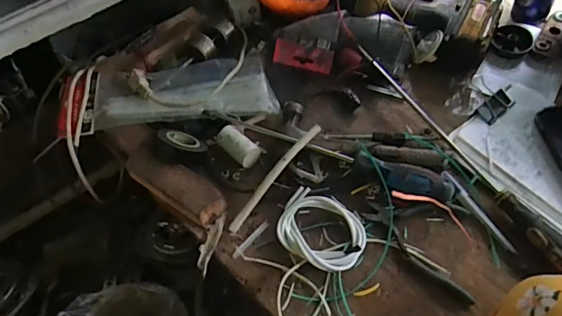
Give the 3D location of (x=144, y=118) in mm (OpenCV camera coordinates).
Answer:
(-171, -49, 561)

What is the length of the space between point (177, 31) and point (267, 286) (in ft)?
1.287

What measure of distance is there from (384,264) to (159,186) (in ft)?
0.868

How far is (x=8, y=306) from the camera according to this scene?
2.388ft

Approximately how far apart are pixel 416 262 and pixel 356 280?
0.065 meters

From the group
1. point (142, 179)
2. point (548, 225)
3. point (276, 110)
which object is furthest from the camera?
point (276, 110)

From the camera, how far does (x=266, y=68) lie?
2.066 feet

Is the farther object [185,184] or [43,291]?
[43,291]

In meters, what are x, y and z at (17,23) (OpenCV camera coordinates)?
(-0.361, -0.185, 0.615)

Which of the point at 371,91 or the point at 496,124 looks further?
the point at 371,91

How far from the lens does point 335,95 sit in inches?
23.86

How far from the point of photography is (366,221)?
19.56 inches

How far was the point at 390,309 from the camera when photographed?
45.0 centimetres

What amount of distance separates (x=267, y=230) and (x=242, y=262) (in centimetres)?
4.6

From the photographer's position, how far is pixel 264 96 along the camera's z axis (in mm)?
587

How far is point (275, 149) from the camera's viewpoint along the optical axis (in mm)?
558

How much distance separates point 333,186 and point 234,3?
330 millimetres

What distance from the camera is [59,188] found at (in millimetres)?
849

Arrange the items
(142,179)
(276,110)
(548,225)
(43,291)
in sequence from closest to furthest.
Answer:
(548,225), (142,179), (276,110), (43,291)

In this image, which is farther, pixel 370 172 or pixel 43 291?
pixel 43 291

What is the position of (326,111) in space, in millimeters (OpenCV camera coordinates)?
(61, -62, 597)

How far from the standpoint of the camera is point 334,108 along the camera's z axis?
23.59 inches

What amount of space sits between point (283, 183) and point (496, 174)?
24.4cm
